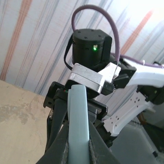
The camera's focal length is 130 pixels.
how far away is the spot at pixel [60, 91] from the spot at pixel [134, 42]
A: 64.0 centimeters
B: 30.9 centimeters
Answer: A
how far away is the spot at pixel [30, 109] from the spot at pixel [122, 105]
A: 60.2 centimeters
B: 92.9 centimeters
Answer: A
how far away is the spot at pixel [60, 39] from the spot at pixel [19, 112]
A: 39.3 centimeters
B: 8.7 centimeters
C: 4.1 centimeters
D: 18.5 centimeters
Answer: A
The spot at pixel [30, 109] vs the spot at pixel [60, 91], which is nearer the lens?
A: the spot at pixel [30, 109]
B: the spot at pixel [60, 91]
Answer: B
